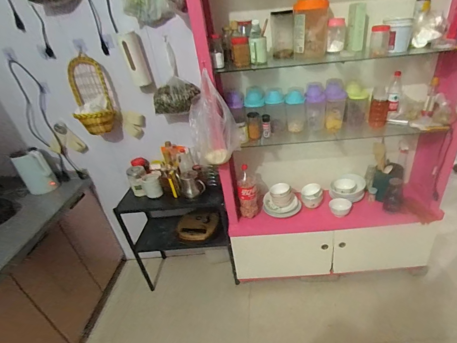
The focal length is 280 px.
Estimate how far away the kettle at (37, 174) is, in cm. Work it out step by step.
Endpoints: (22, 151), (47, 193)
Actual size ≈ 26.0 cm
Size in the image = √((47 − 22)² + (193 − 151)²) = 49 px
Depth = focal length × actual size / size in the image = 280 × 26.0 / 49 = 148.6 cm
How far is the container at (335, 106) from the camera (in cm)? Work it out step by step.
Endpoints: (335, 78), (335, 132)
Actual size ≈ 26.9 cm
Size in the image = 132 − 78 = 54 px
Depth = focal length × actual size / size in the image = 280 × 26.9 / 54 = 139.5 cm
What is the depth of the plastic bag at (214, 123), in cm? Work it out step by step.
Endpoints: (202, 71), (228, 162)
Actual size ≈ 41.4 cm
Size in the image = √((228 − 202)² + (162 − 71)²) = 95 px
Depth = focal length × actual size / size in the image = 280 × 41.4 / 95 = 122.0 cm
